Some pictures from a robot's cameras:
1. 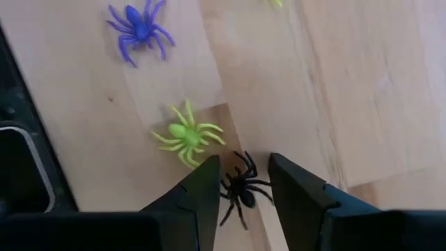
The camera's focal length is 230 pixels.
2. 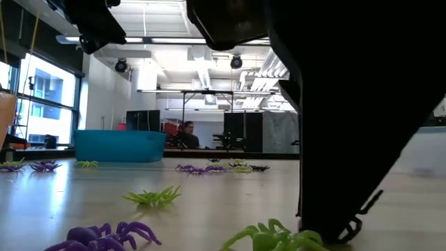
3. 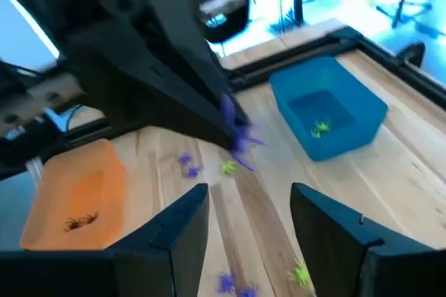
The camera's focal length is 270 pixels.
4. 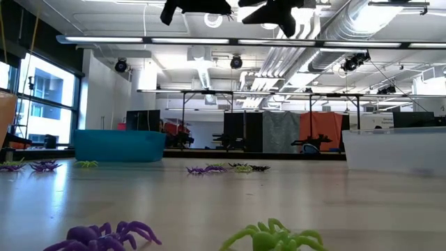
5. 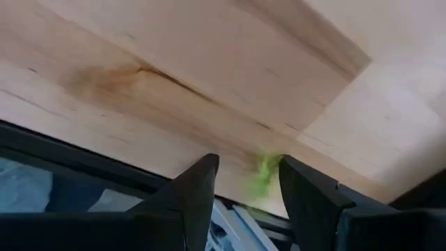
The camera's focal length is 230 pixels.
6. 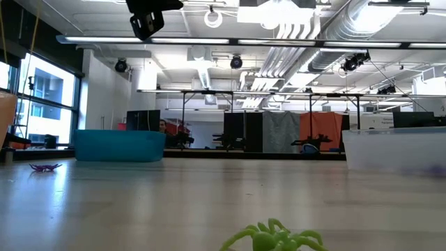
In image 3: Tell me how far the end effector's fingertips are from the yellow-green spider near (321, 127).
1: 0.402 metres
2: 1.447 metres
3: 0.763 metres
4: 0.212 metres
1
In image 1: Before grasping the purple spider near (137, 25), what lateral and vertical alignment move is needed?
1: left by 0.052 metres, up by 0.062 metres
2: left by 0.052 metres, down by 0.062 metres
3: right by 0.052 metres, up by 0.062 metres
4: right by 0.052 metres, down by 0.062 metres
1
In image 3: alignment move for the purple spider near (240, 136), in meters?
left by 0.005 metres, up by 0.019 metres
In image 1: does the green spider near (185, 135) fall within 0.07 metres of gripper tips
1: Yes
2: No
1
